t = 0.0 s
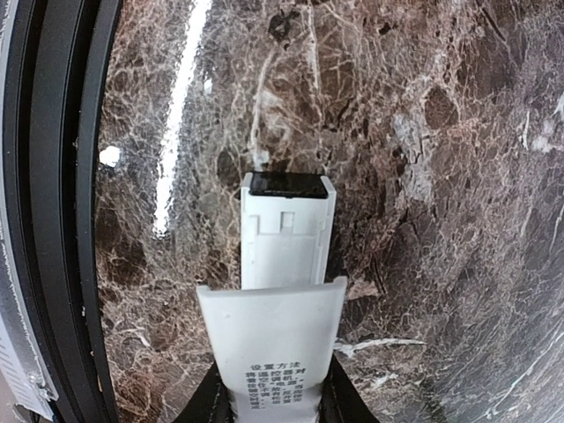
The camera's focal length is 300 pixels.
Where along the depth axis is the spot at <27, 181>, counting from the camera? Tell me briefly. Approximately 11.1 centimeters.
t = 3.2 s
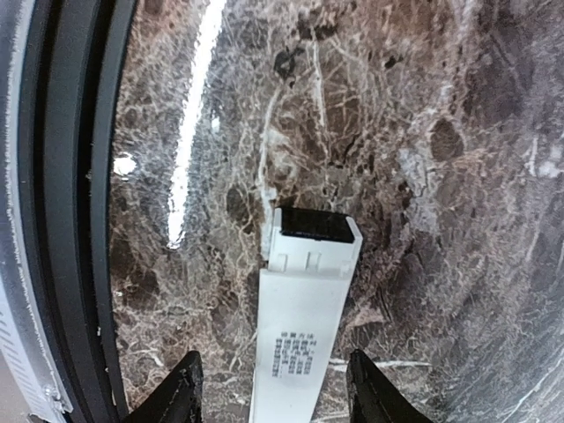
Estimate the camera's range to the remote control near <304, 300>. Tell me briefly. Depth: 9.5 centimeters.
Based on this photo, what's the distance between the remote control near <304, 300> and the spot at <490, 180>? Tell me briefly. My estimate is 9.4 centimeters.
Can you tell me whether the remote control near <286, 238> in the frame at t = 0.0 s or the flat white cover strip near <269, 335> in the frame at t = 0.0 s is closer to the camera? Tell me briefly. The nearer one is the flat white cover strip.
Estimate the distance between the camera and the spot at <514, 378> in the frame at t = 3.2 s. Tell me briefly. 15.6 centimeters, roughly.
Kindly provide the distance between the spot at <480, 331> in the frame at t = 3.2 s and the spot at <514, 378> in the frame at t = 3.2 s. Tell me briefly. It's about 9.0 centimeters.
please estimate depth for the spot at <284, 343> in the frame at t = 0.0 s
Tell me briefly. 6.3 centimeters from the camera.
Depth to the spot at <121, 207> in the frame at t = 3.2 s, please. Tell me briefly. Close to 11.7 centimeters.
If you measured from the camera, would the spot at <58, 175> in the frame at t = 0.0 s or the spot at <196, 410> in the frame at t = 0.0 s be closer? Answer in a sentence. That would be the spot at <196, 410> in the frame at t = 0.0 s.
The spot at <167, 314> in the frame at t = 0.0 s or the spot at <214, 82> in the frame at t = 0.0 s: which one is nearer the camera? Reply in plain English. Closer: the spot at <214, 82> in the frame at t = 0.0 s
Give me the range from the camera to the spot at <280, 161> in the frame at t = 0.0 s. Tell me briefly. About 10.9 centimeters from the camera.
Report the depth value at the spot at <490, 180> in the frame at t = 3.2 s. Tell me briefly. Looks like 10.7 centimeters.
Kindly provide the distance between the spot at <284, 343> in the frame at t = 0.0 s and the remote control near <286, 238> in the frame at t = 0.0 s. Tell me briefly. Close to 3.9 centimeters.
